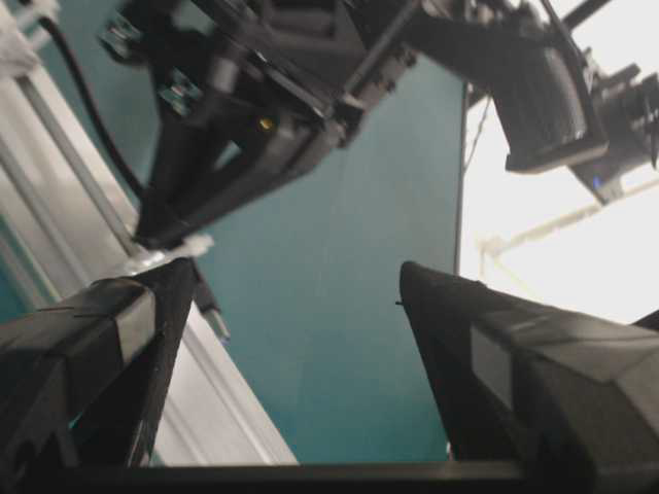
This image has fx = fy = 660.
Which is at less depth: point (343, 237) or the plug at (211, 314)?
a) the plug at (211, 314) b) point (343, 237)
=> a)
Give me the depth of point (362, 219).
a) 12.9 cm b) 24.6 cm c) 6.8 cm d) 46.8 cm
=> d)
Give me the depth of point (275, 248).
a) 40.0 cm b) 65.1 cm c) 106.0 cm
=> a)
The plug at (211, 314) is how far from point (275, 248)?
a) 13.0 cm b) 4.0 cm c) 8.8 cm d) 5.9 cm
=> a)
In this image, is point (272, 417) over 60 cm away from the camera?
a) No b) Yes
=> a)
